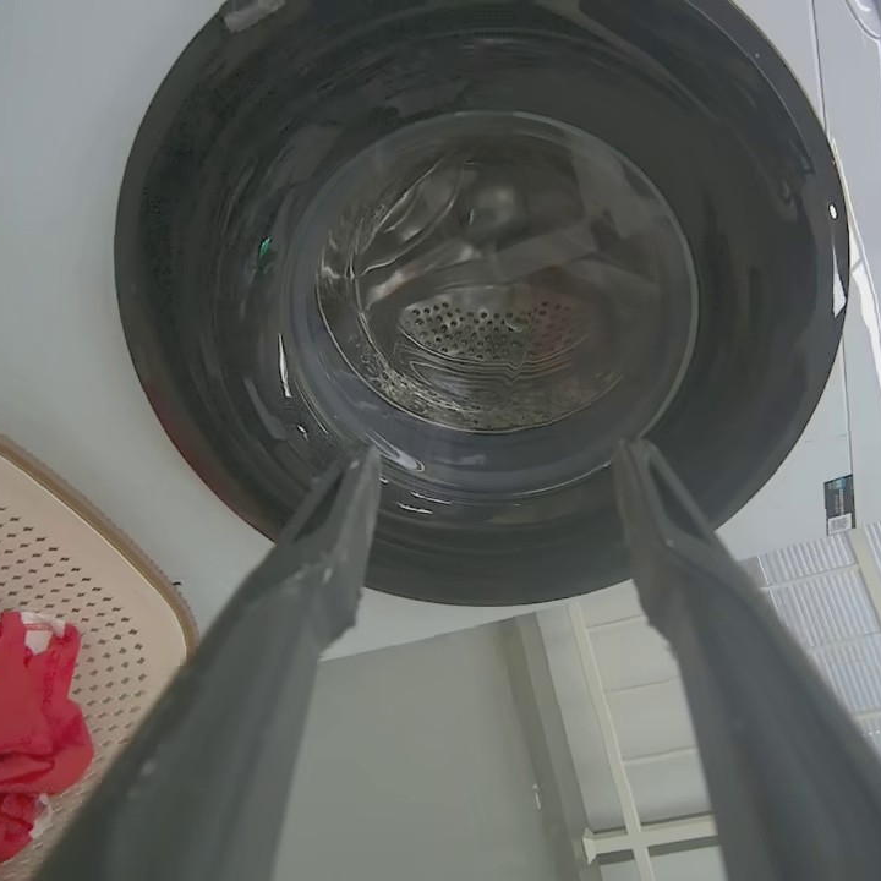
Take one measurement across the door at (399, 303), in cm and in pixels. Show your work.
Actual size ~ 48.3 cm
Endpoints: (119, 303), (833, 303)
Size in the image = 833 - 119 = 714 px
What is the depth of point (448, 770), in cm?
121.4
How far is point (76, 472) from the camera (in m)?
0.52
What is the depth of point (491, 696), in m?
1.56
